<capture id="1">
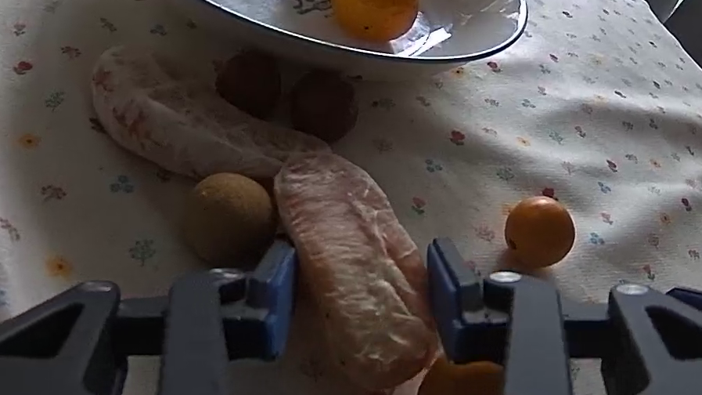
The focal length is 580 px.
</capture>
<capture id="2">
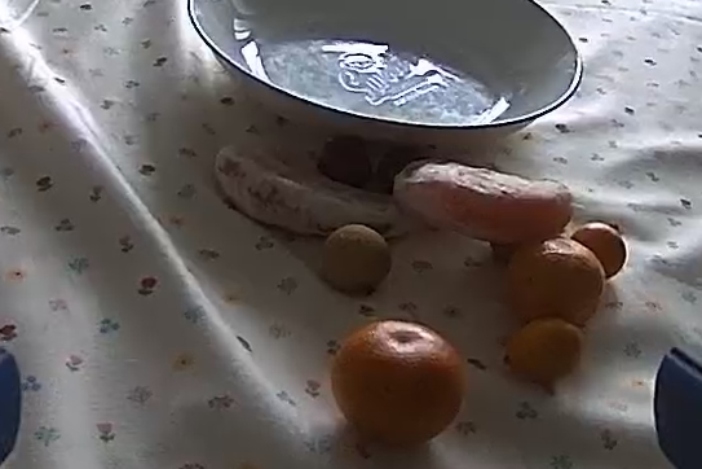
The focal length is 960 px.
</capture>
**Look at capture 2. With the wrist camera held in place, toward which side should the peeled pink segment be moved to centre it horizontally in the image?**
Left

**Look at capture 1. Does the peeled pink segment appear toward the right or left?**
Left

